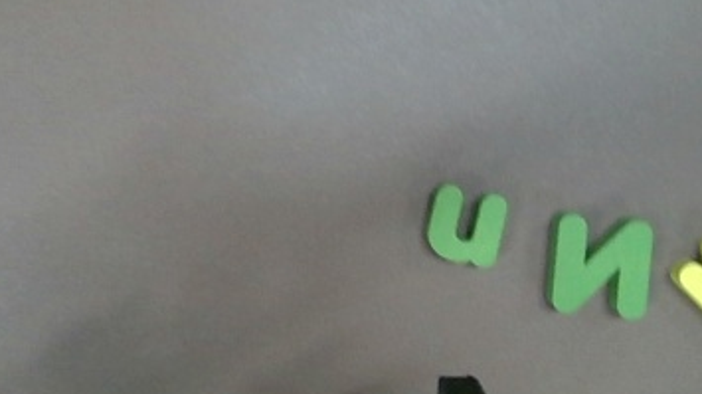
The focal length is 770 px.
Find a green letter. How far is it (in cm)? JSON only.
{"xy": [619, 266], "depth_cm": 21.4}
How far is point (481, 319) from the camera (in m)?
0.22
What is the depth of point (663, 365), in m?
0.22
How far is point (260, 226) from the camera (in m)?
0.22
